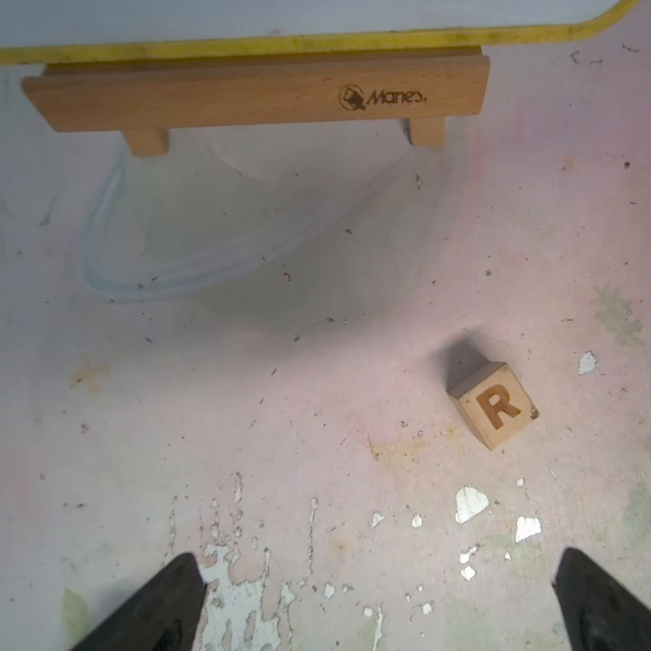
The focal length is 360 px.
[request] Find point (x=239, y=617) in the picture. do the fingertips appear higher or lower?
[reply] higher
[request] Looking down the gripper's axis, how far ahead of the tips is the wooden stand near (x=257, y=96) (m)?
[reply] ~0.120 metres
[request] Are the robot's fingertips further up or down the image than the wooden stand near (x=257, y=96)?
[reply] down
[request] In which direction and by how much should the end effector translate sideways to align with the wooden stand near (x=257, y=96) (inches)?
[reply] left: 2.0 inches
